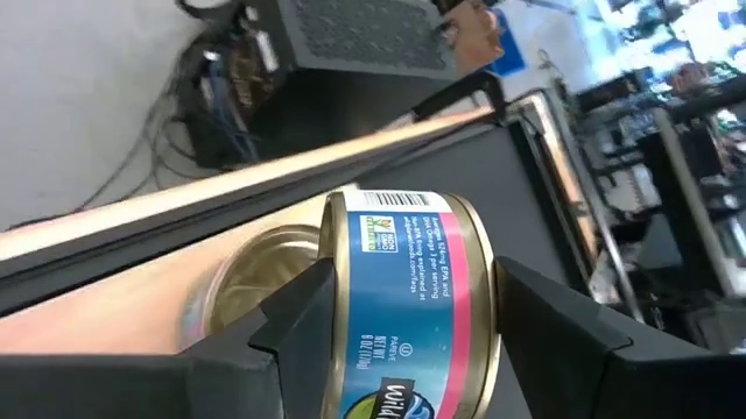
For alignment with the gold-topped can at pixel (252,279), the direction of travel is left.
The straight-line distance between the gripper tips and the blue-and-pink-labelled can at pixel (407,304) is 0.7 inches.
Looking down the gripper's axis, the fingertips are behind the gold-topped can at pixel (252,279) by 1.6 inches.
